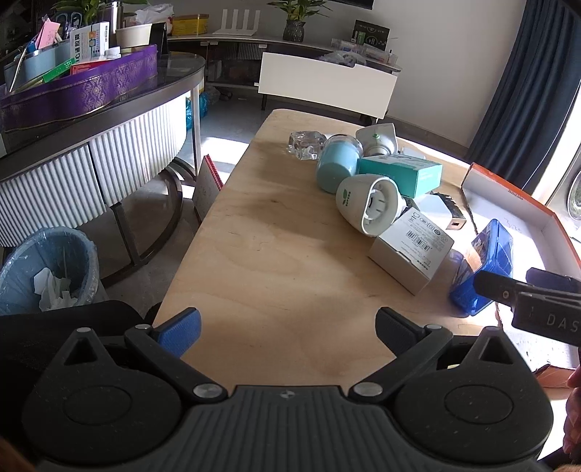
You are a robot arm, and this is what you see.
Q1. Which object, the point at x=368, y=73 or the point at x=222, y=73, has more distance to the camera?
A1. point at x=222, y=73

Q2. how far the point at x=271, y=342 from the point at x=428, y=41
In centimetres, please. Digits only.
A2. 148.7

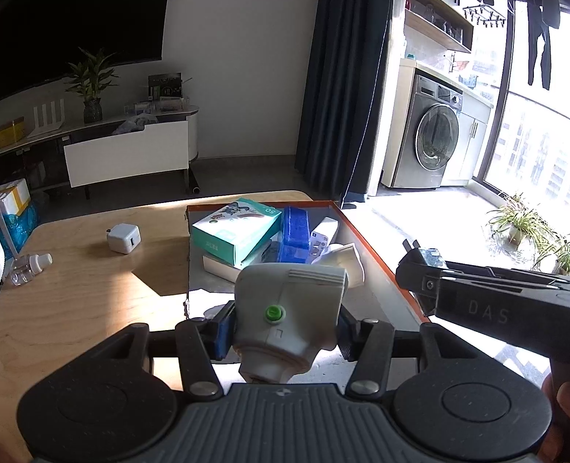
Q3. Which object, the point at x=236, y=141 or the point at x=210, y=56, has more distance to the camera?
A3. point at x=236, y=141

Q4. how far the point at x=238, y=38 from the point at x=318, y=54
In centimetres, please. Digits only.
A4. 40.8

